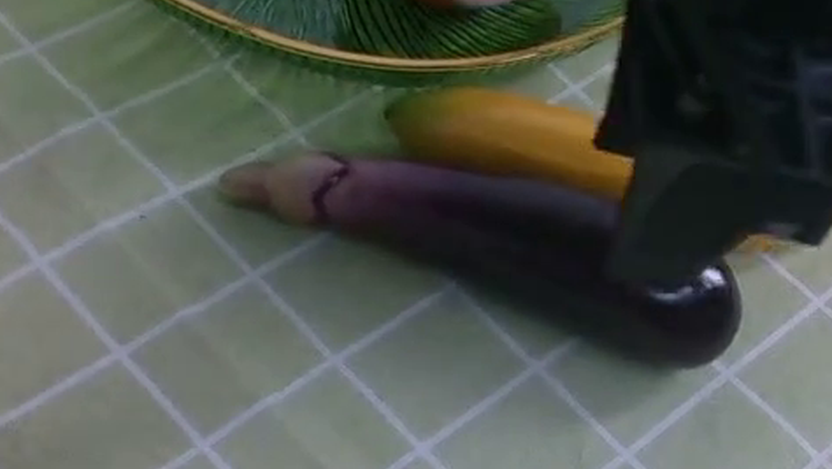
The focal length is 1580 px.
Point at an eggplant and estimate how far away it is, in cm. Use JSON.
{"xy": [516, 236], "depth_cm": 48.3}
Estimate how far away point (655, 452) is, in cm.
49.6
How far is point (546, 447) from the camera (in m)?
0.488
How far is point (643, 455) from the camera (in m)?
0.494
